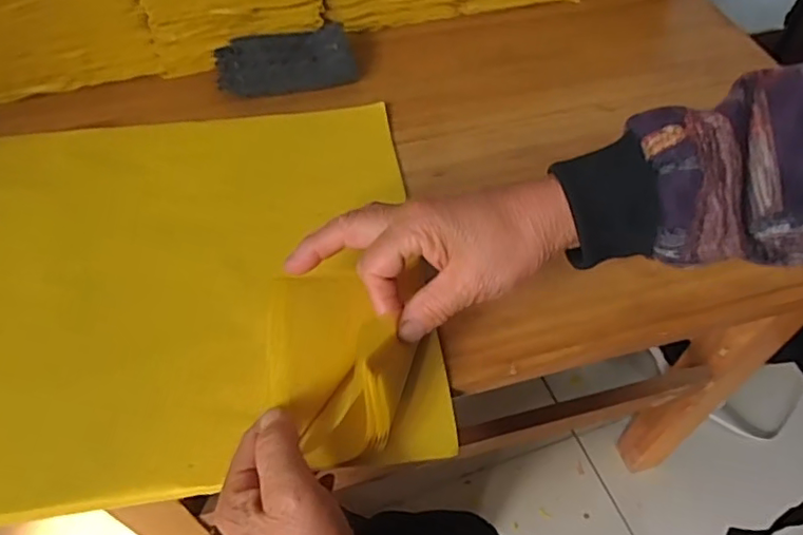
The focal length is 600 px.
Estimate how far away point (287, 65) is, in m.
0.479
